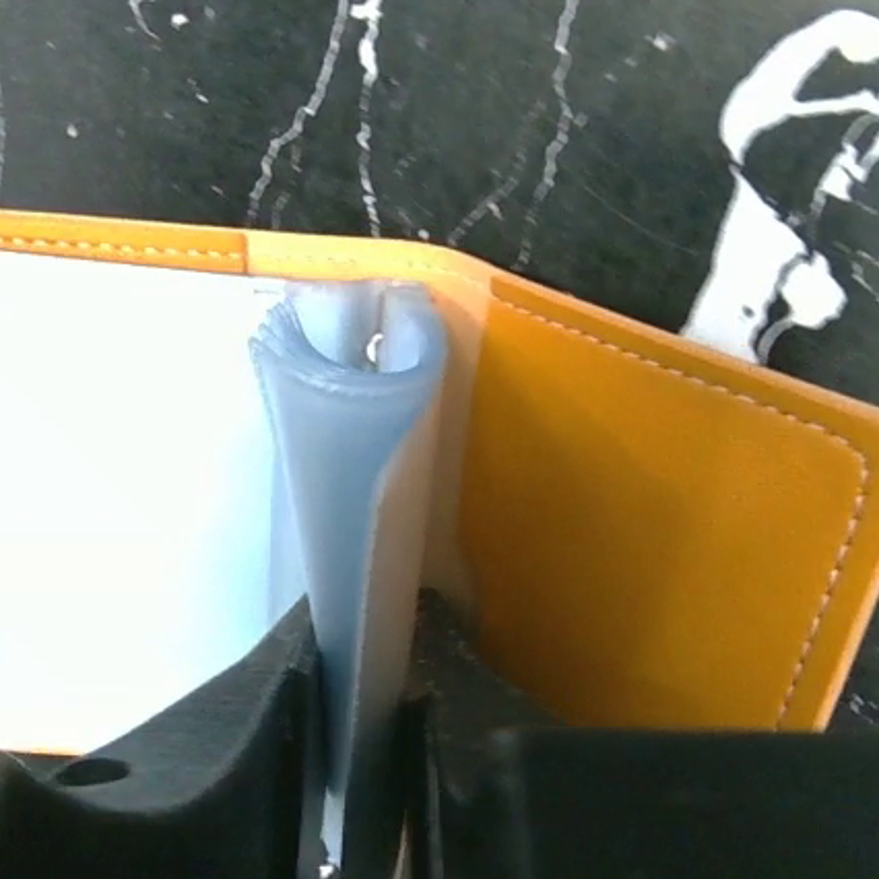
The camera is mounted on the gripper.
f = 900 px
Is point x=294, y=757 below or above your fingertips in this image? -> below
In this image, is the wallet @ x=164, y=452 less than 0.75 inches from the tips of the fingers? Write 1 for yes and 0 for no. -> 0
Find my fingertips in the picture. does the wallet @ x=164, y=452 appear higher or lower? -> higher
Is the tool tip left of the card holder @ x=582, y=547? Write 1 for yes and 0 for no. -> 1
